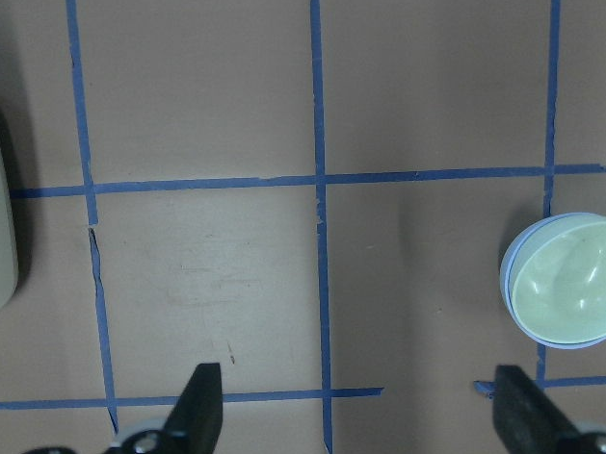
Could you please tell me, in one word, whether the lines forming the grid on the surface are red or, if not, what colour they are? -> Blue
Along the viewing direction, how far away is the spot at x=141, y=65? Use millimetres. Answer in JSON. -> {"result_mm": 453}
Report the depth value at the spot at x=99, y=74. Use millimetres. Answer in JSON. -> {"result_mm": 454}
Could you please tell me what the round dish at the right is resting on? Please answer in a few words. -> The surface with blue lines
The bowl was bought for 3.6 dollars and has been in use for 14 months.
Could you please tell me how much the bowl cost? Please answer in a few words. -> 3.6 dollars
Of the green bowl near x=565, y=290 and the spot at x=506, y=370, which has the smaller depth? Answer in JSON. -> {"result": "spot at x=506, y=370"}
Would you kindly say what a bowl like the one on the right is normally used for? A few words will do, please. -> Holding or serving food
